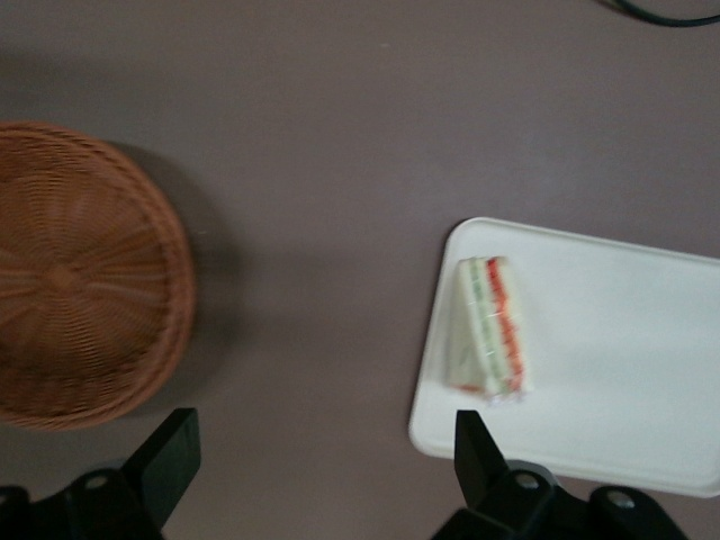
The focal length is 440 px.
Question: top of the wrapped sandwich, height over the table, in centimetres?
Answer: 7 cm

